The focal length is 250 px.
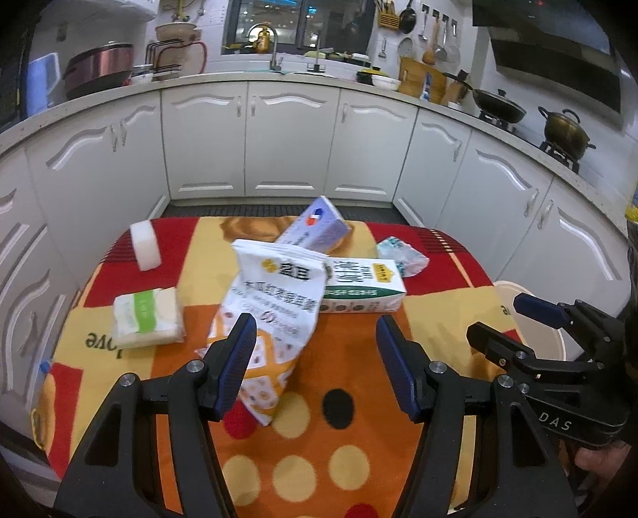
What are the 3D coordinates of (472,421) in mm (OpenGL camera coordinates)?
(146, -149, -157)

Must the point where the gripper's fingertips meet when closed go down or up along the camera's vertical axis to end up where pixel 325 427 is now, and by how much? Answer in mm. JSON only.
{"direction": "down", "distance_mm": 92}

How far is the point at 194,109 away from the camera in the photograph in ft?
3.030

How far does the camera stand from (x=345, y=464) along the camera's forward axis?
13.3cm

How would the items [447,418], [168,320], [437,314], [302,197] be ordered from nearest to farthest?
[447,418]
[168,320]
[437,314]
[302,197]

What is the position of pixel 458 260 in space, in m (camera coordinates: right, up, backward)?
(0.227, 0.000, -0.343)

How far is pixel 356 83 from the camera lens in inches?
38.24

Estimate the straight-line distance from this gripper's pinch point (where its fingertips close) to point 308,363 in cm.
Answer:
8.6

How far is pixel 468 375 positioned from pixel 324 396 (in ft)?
0.493

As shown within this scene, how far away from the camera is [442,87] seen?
3.915ft

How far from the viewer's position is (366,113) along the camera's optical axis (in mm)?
1101

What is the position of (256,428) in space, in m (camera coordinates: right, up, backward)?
(-0.044, -0.125, -0.148)

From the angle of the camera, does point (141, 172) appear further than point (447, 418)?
Yes

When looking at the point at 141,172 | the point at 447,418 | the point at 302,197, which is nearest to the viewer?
the point at 447,418

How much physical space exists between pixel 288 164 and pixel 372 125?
1.659ft

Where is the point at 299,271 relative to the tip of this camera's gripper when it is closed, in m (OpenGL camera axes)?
(-0.011, 0.027, -0.049)

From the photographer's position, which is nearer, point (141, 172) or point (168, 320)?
point (168, 320)

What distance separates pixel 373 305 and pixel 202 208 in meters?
1.303

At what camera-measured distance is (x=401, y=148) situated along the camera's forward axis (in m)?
1.260

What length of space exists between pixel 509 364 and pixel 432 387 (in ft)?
0.256

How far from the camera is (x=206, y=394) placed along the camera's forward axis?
0.214ft

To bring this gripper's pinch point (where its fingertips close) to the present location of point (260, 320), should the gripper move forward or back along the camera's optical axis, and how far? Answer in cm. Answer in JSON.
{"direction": "forward", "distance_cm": 5.1}

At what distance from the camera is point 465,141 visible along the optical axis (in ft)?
2.700

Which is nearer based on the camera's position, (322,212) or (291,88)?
(322,212)

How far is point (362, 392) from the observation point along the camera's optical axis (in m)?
0.181

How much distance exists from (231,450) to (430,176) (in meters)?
1.305

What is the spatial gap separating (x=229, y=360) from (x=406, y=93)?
1605mm
